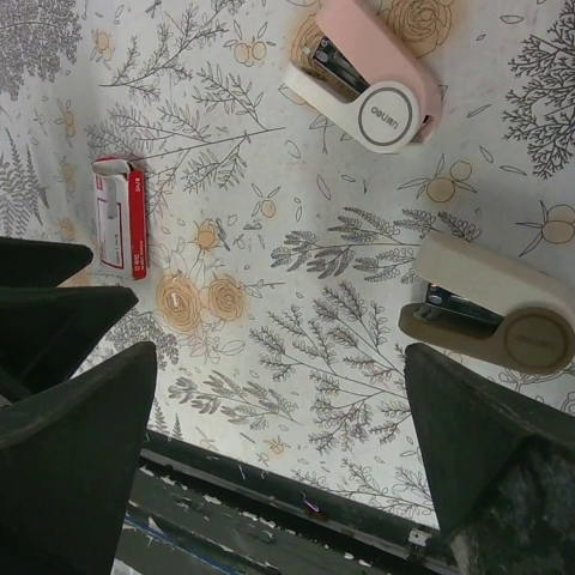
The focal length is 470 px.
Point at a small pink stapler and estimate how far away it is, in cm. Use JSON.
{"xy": [364, 80], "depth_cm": 18.2}
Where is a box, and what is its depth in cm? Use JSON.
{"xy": [119, 182], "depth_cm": 28.0}
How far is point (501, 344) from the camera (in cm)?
17.4
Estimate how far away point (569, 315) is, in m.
0.162
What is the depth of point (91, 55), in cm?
28.7
